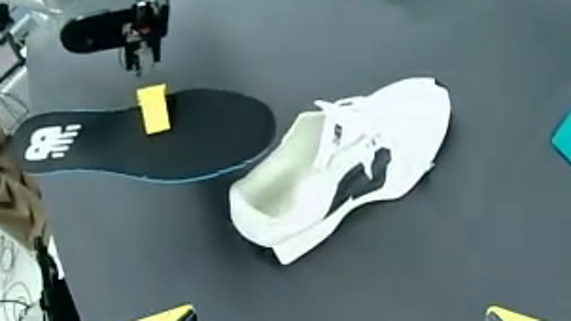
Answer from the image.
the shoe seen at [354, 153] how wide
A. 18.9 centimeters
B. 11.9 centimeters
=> B
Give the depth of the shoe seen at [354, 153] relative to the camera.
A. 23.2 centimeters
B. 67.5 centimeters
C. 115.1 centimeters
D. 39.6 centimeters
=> D
